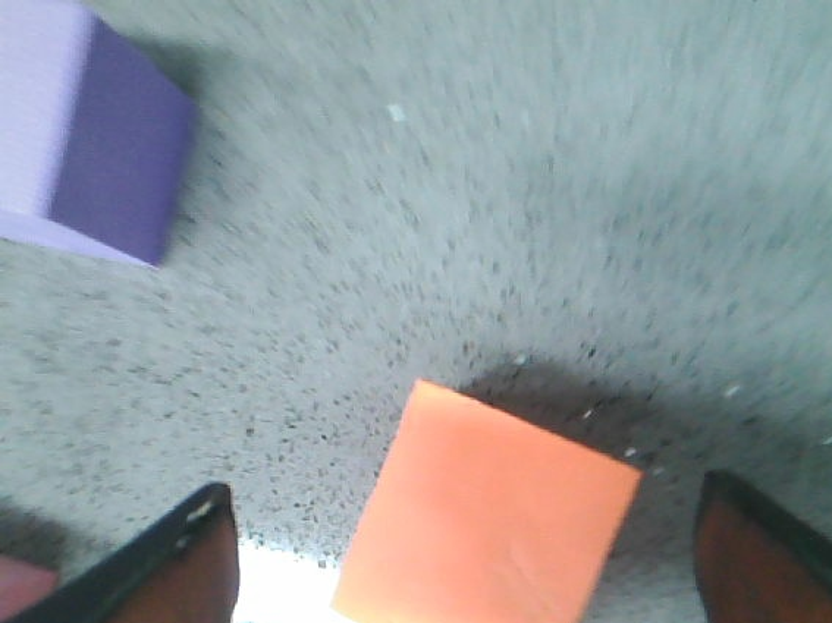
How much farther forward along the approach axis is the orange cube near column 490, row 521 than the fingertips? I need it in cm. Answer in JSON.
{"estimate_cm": 4.8}
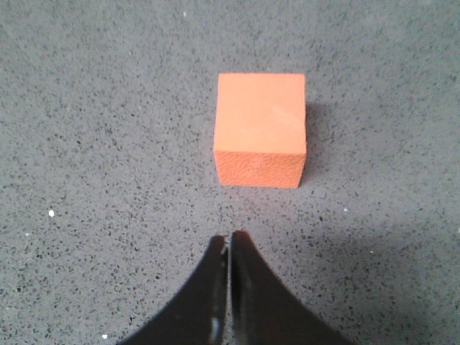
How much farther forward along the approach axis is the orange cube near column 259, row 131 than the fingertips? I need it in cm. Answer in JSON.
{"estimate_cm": 12.1}
